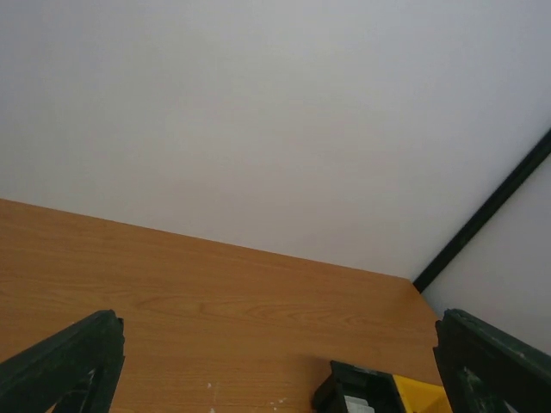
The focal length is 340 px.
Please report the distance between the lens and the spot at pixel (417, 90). Roughly 674 millimeters
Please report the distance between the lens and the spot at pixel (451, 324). Roughly 86 millimeters
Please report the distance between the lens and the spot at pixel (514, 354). Roughly 65 millimeters
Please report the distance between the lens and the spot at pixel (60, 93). Roughly 534 millimeters
